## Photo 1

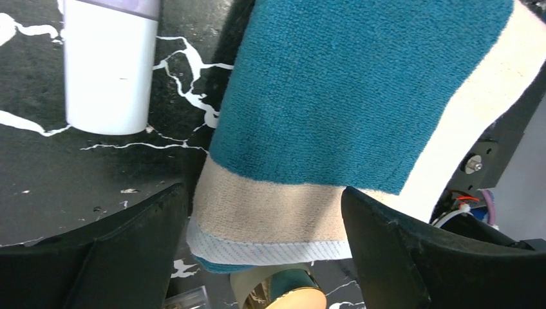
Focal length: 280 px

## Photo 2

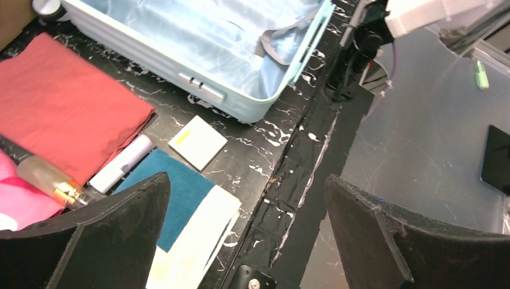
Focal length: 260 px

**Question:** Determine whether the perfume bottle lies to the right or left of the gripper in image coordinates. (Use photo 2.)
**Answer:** left

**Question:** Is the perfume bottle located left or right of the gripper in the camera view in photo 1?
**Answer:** left

